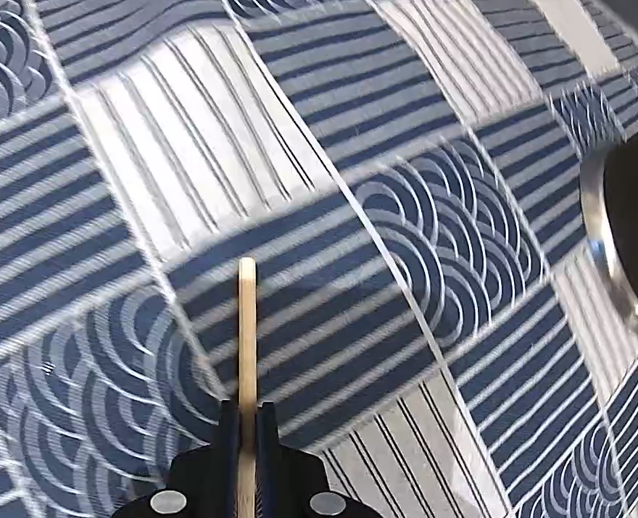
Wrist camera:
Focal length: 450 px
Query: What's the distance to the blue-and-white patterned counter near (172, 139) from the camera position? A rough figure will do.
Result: 144mm
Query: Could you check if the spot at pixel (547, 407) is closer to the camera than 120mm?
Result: no
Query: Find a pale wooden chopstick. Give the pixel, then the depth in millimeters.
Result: (246, 342), 128mm
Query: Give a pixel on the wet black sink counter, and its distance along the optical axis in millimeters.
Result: not found
